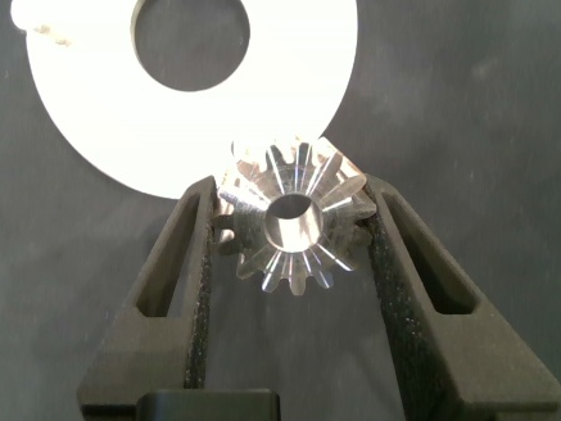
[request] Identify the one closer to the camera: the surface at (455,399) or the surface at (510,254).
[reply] surface at (455,399)
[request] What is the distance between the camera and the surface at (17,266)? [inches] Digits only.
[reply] 7.5
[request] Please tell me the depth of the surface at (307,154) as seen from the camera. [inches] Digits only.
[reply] 4.2
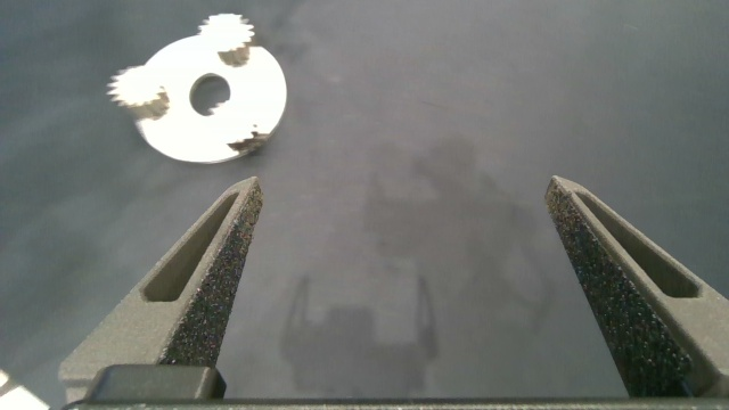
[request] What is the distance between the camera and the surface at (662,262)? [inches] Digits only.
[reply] 3.4
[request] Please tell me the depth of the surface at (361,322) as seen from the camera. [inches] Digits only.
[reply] 12.7
